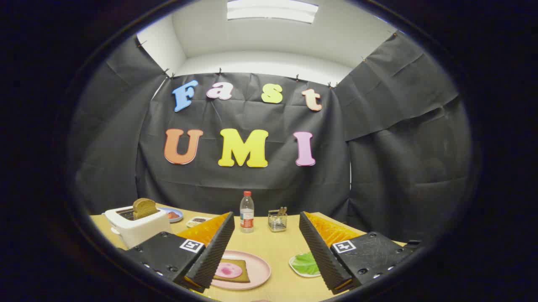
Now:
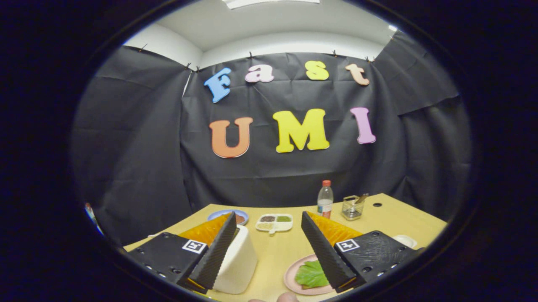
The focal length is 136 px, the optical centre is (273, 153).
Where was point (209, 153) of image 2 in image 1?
[160, 156]
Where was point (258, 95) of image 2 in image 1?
[213, 110]
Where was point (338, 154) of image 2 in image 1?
[275, 174]
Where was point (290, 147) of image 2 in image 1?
[231, 162]
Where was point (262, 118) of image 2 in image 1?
[211, 132]
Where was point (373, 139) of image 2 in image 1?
[312, 162]
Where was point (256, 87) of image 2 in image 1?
[213, 103]
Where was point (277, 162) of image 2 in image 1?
[217, 173]
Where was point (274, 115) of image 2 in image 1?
[221, 132]
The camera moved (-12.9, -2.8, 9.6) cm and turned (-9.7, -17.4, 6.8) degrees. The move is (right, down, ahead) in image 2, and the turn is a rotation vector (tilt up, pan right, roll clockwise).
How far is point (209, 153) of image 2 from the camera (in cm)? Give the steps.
Match in image 1: (160, 156)
Lens distortion: too large to triangulate
Estimated depth ≈ 88.5 cm
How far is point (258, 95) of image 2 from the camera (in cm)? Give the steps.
Match in image 1: (213, 110)
Lens distortion: too large to triangulate
Estimated depth ≈ 90.8 cm
